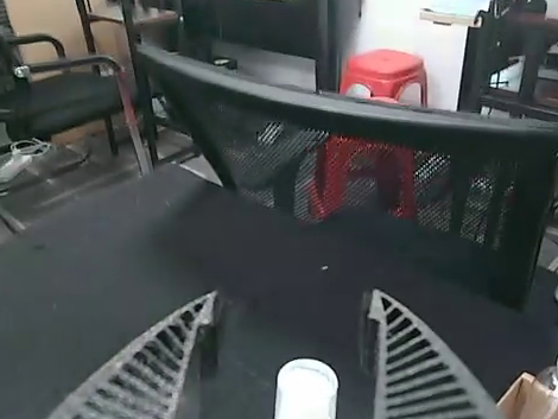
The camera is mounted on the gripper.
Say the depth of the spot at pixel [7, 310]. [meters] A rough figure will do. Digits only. 0.53
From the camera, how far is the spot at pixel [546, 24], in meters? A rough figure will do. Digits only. 1.21
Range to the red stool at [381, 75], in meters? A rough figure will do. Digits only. 2.11
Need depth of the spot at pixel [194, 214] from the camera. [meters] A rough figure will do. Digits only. 0.64
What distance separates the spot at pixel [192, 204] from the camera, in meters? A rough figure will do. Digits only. 0.65
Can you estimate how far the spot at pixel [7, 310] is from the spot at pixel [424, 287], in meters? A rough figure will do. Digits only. 0.40
